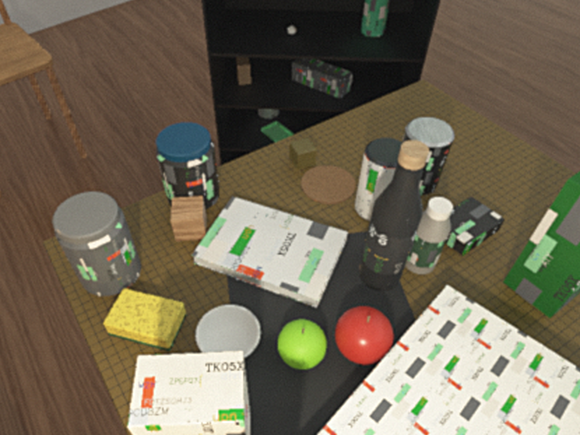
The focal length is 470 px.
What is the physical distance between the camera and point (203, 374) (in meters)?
0.419

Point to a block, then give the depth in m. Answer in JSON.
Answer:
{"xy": [302, 153], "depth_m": 0.826}

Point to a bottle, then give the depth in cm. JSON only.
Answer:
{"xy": [431, 237], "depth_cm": 63.9}

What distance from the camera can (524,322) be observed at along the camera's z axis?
64.8 cm

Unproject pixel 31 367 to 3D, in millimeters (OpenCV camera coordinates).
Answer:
(-794, 459, 1387)

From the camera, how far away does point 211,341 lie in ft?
1.993

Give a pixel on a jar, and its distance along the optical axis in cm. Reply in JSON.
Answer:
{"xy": [187, 162], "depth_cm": 69.4}

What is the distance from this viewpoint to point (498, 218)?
74.0 cm

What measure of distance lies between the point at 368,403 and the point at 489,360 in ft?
0.510

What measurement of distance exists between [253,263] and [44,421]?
1.018 meters

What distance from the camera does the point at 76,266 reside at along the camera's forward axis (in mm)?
607

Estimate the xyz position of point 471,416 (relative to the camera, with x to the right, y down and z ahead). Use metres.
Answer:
(0.194, 0.213, 0.508)

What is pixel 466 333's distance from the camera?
57.6 centimetres

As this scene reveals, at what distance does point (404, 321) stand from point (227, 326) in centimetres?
24.0

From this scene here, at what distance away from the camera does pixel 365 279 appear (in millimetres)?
674

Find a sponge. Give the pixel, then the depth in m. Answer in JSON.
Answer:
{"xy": [146, 319], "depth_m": 0.598}

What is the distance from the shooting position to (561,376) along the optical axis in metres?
0.542
